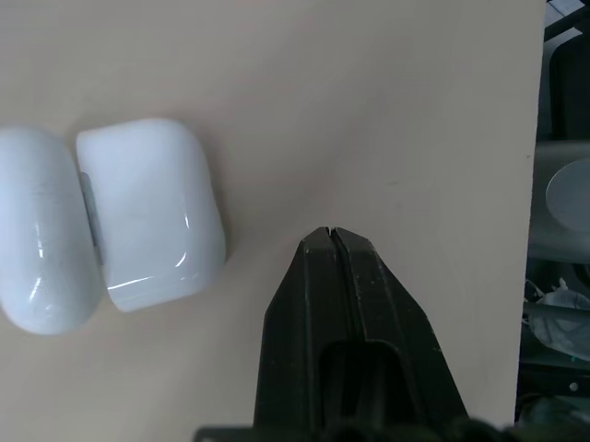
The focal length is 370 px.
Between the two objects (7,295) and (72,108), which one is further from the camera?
(72,108)

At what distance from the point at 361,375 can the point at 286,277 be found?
0.027 metres

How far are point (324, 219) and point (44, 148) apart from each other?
0.231 ft

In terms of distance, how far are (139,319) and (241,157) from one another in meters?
0.051

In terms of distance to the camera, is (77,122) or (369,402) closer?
(369,402)

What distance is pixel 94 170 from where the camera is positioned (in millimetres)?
83

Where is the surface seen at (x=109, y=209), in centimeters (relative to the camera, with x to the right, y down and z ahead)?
(-4.3, -0.3, 8.2)

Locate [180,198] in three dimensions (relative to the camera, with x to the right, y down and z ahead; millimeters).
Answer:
(-28, -6, 85)

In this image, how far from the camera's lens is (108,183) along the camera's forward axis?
83 millimetres

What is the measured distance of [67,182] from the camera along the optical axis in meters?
0.079

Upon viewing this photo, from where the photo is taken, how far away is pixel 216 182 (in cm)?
10.2

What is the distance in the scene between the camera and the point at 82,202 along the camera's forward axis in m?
0.081

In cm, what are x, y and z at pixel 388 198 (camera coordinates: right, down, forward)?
(2.8, -0.8, 11.0)

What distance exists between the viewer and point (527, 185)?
0.122 m

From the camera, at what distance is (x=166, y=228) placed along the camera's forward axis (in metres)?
0.084

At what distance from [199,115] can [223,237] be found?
0.037m

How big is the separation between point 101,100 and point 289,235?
65 millimetres

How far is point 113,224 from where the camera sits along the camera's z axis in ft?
0.270

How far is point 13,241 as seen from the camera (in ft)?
0.233

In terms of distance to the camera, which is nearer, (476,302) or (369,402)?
(369,402)

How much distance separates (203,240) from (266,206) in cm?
2.4
